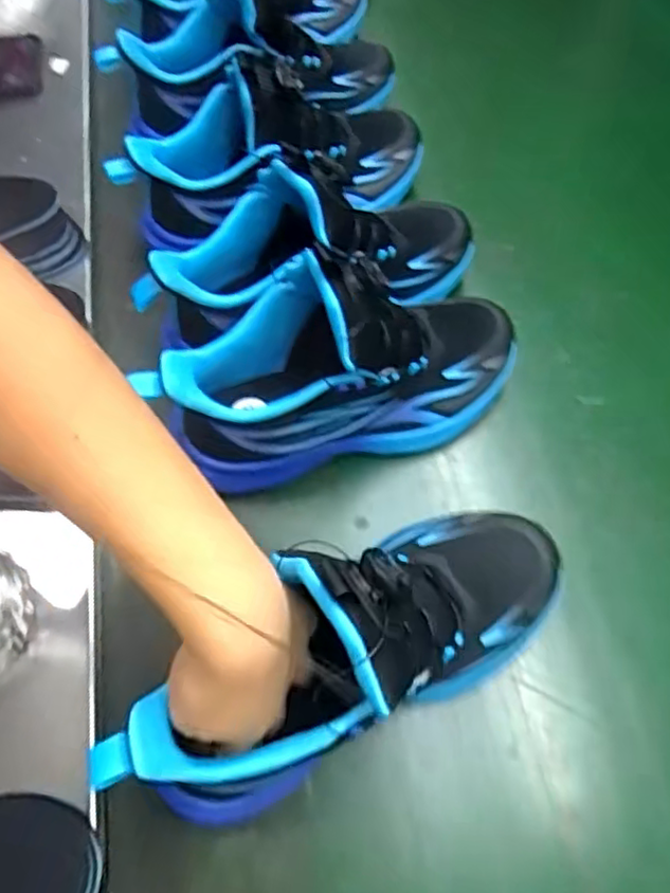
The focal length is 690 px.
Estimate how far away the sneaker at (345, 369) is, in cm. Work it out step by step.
Opposite edges: (219, 492), (489, 300)
True size across the line of sight ≈ 21.0 cm
Size in pixels = sqrt((489 - 219)^2 + (492 - 300)^2) = 331 px
Depth = focal length * true size / size in pixels = 690 * 21.0 / 331 = 43.8 cm
